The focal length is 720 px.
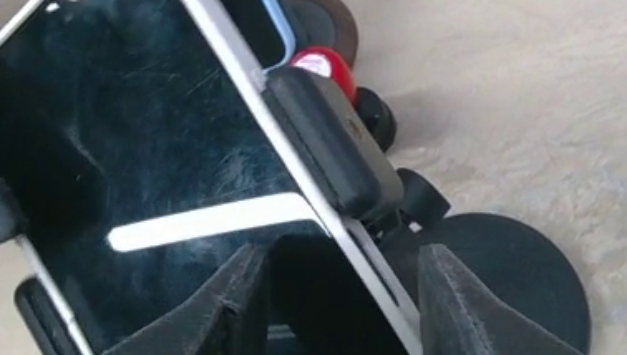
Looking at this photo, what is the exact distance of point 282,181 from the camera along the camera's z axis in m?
0.149

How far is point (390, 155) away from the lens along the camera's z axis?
0.413 m

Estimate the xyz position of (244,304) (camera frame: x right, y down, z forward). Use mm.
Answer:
(-11, 20, 112)

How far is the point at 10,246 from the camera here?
520 millimetres

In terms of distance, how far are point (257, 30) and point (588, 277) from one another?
21.2 cm

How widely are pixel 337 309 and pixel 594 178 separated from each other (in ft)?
0.834

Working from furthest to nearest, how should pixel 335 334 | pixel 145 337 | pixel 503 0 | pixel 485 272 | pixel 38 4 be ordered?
1. pixel 503 0
2. pixel 485 272
3. pixel 38 4
4. pixel 335 334
5. pixel 145 337

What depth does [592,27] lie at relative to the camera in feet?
1.268

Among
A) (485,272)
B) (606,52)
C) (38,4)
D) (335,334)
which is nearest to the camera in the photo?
(335,334)

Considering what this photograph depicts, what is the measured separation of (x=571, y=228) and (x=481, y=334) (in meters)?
0.282

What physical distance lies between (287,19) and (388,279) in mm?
273

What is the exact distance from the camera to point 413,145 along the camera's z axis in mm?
409

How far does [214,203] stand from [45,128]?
0.047m

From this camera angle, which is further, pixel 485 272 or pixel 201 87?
pixel 485 272

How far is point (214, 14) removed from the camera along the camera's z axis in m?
0.151

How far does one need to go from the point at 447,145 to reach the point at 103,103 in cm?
26.4

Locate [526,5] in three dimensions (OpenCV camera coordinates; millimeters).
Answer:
(123, -99, 409)

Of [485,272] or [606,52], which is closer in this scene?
[485,272]

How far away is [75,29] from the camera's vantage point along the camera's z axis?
0.542ft

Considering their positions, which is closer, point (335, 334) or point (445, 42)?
point (335, 334)

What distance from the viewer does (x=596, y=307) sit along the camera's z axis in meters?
0.336

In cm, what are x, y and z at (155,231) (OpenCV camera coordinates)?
(-3.5, 1.2, 16.3)

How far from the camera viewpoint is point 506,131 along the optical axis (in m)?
0.387
